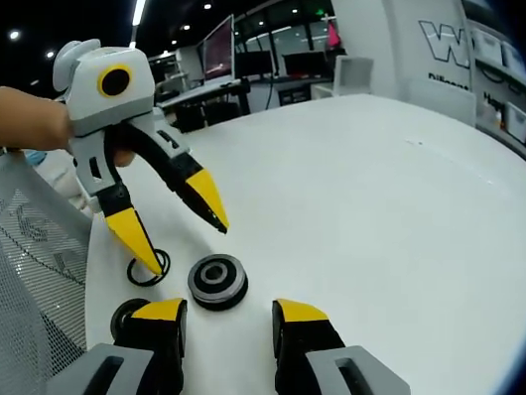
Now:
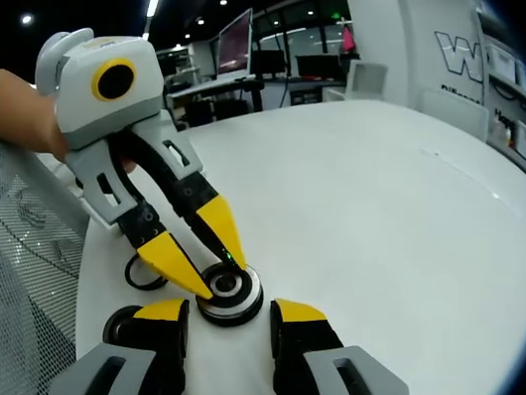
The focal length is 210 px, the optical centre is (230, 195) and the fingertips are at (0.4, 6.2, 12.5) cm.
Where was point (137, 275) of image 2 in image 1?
[138, 273]
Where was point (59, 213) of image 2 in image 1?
[61, 224]
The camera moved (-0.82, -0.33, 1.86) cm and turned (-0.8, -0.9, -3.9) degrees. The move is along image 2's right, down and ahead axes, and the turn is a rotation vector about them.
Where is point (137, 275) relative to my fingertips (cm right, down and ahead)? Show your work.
In image 1: (138, 273)
Lens distortion: large, but it has little effect on this depth
Without the rotation = (138, 273) rotated by (0.8, 0.9, 3.9) degrees = (137, 263)
Disparity in y = 263 - 275 = -12 px
Pixels from centre = 263 - 195 = 68 px
Depth = (focal length * move down - pixels from centre * move ahead) / disparity = (210 * (-0.33) - 68 * 1.86) / (-12) = (-69.3 - 126.48) / (-12) = -195.78 / (-12) = 16.3 cm
Right of the camera ~ -8.2 cm
Down from the camera ~ 7.0 cm
Offset = (right, down, depth) - fingertips = (-8.2, 7.0, 16.3) - (0.4, 6.2, 12.5) = (-8.6, 0.8, 3.8) cm
Between the fingers? no
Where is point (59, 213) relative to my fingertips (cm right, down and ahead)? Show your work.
In image 1: (61, 224)
Lens distortion: too large to triangulate
Depth by eye ~ 22.5 cm
Right of the camera ~ -24.3 cm
Down from the camera ~ 2.5 cm
Offset = (right, down, depth) - fingertips = (-24.3, 2.5, 22.5) - (0.4, 6.2, 12.5) = (-24.7, -3.7, 10.0) cm
Between the fingers? no
